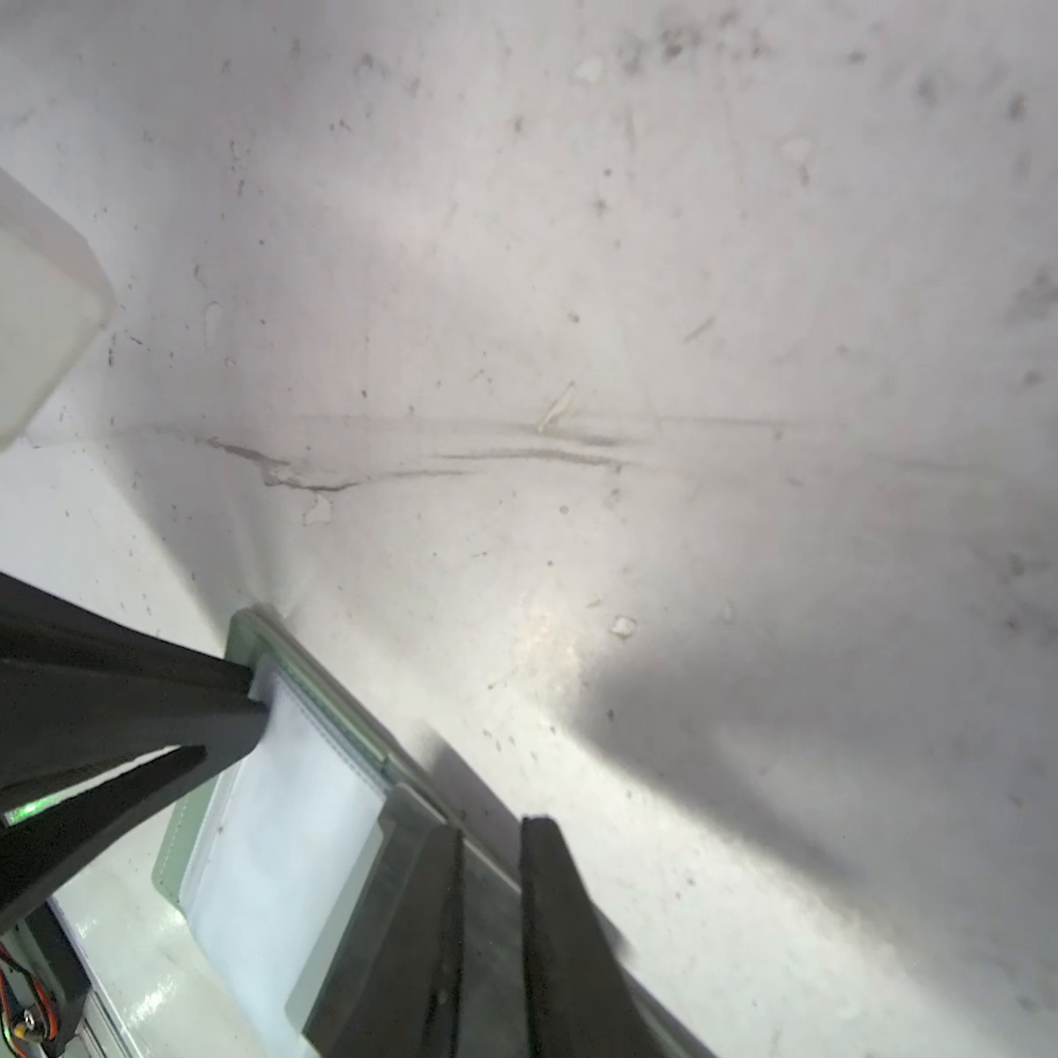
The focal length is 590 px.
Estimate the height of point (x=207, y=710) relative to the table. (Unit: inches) Its height is 0.9 inches.
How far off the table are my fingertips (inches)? The tips are 1.0 inches up.
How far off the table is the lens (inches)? The camera is at 3.7 inches.
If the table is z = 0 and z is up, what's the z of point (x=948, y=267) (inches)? Its height is 0.0 inches.
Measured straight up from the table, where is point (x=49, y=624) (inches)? It's 2.0 inches up.
